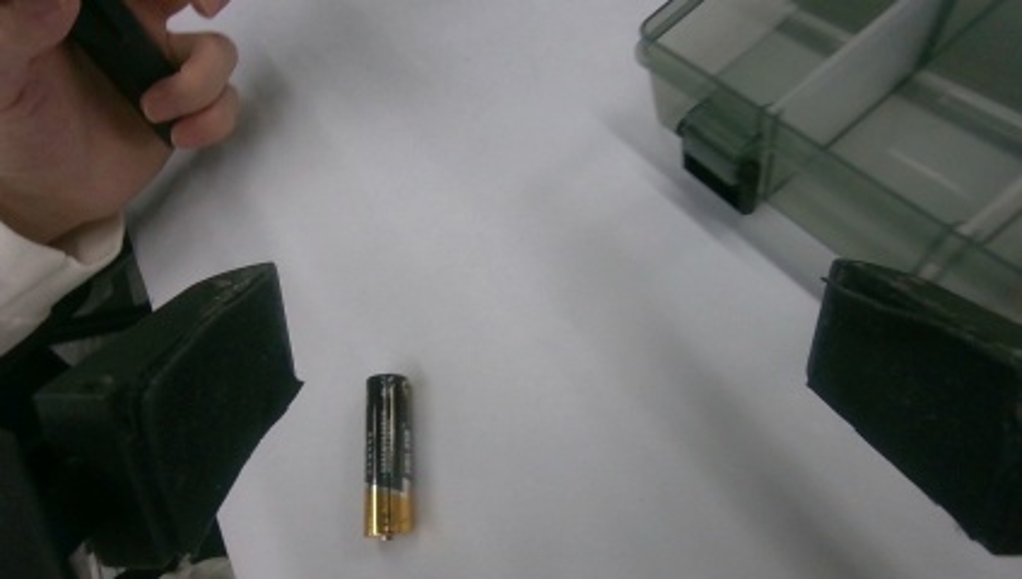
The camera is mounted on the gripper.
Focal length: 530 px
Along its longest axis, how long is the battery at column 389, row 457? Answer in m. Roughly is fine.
0.05
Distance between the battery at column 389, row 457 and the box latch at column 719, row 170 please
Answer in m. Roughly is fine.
0.13
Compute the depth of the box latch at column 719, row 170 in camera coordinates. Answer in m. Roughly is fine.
0.15
